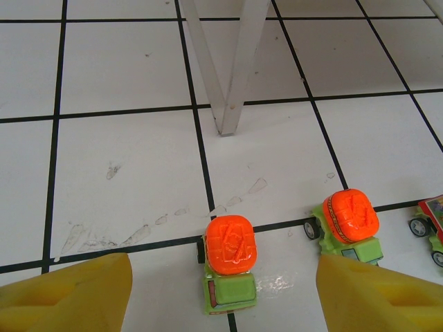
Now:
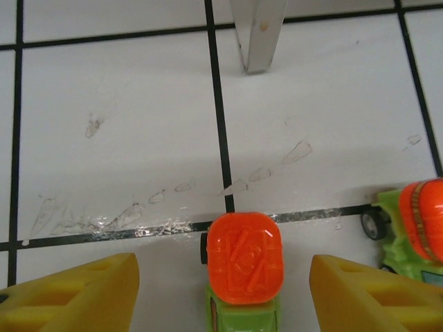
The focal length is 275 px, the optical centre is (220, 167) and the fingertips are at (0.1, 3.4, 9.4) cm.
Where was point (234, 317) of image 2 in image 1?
[228, 283]
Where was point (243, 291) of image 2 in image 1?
[232, 261]
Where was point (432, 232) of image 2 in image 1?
[340, 221]
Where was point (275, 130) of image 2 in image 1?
[241, 171]
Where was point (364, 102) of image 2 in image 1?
[297, 153]
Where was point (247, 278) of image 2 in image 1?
[234, 254]
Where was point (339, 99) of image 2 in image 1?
[281, 151]
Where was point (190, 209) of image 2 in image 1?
[186, 227]
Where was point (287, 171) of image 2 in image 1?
[252, 198]
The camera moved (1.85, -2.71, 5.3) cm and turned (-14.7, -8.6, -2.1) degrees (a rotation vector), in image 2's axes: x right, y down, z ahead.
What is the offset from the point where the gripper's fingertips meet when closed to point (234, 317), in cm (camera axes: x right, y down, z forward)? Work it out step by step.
In image 1: (228, 283)
Lens distortion: small
With the camera's turn undone = (228, 283) rotated by (14.7, 8.6, 2.1) degrees = (265, 208)
Disparity in y = 208 - 317 = -109 px
Pixels from centre = 208 - 167 = 41 px
Depth = (focal length × move down - pixels from centre × move ahead) / disparity = (275 × (-2.71) - 41 × 5.3) / (-109) = (-745.25 - 217.3) / (-109) = -962.55 / (-109) = 8.8 cm
Right of the camera = (x - centre x) × depth / focal length = (234 - 220) × 8.8 / 275 = 0.4 cm
Down from the camera = (y - centre y) × depth / focal length = (317 - 167) × 8.8 / 275 = 4.8 cm
Offset = (right, down, depth) - fingertips = (0.4, 4.8, 8.8) - (0.1, 3.4, 9.4) = (0.3, 1.4, -0.6) cm
Would the fingertips close on that exact spot? maybe
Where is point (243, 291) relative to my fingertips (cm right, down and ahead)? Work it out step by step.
In image 1: (232, 261)
Lens distortion: small
With the camera's turn undone = (232, 261) rotated by (14.7, 8.6, 2.1) degrees = (270, 189)
Disparity in y = 189 - 291 = -102 px
Pixels from centre = 189 - 167 = 22 px
Depth = (focal length × move down - pixels from centre × move ahead) / disparity = (275 × (-2.71) - 22 × 5.3) / (-102) = (-745.25 - 116.6) / (-102) = -861.85 / (-102) = 8.4 cm
Right of the camera = (x - centre x) × depth / focal length = (243 - 220) × 8.4 / 275 = 0.7 cm
Down from the camera = (y - centre y) × depth / focal length = (291 - 167) × 8.4 / 275 = 3.8 cm
Offset = (right, down, depth) - fingertips = (0.7, 3.8, 8.4) - (0.1, 3.4, 9.4) = (0.6, 0.4, -1.0) cm
Would the fingertips close on that exact spot? yes
